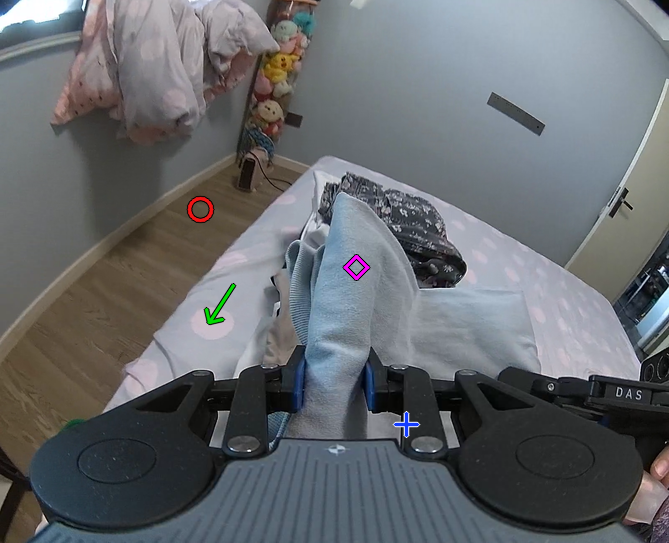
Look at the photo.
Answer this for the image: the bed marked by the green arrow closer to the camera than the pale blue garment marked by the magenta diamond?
no
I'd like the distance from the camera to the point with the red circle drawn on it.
about 146 cm
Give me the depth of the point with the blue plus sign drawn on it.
about 7 cm
